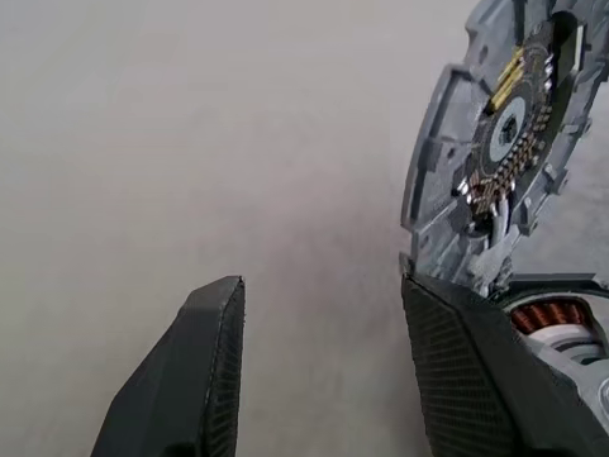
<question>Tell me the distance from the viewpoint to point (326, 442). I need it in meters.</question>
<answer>0.13</answer>
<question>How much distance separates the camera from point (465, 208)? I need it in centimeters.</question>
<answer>11</answer>
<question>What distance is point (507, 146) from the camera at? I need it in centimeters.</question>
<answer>12</answer>
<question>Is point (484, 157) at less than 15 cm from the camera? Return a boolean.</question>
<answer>true</answer>
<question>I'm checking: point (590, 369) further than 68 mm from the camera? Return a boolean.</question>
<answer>true</answer>
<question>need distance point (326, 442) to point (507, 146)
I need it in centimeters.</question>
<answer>9</answer>
